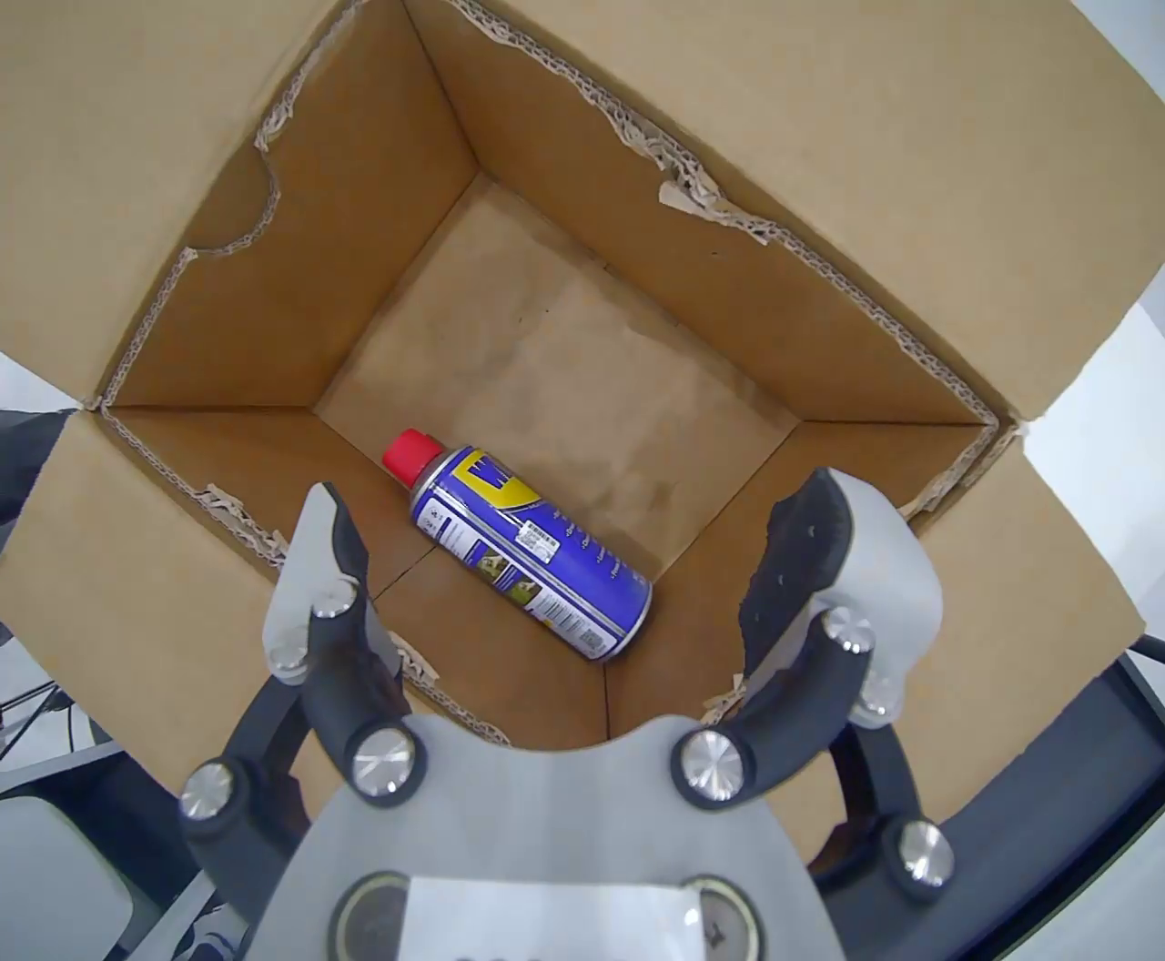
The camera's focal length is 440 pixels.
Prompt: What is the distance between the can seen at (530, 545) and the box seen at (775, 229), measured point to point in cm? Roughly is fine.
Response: Approx. 20 centimetres

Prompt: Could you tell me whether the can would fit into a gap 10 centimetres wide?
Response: Yes

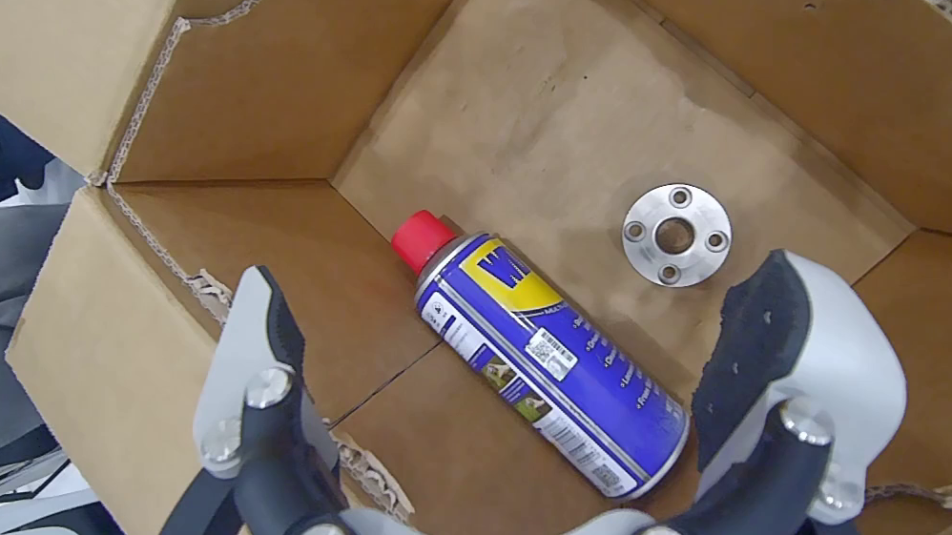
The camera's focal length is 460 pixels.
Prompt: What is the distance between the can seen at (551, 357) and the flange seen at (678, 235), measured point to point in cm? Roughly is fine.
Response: Approx. 10 centimetres

